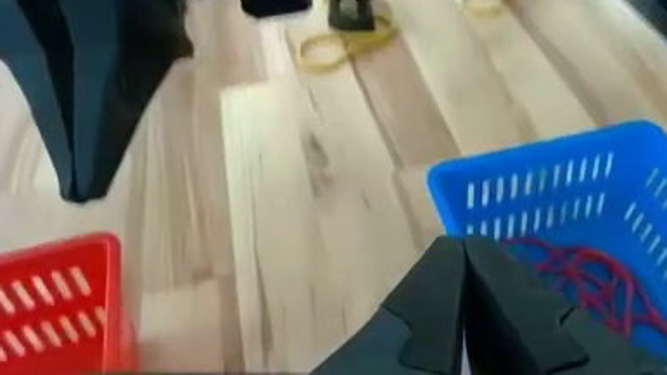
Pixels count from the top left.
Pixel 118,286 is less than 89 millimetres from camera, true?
No
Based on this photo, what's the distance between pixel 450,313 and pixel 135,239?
Around 259 millimetres
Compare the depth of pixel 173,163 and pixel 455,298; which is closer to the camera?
Pixel 455,298
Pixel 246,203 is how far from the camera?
Around 311 millimetres
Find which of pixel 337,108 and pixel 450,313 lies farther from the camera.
Pixel 337,108
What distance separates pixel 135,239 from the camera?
Around 304 millimetres
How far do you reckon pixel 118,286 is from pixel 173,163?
Around 131 millimetres
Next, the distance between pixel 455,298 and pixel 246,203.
Around 244 millimetres
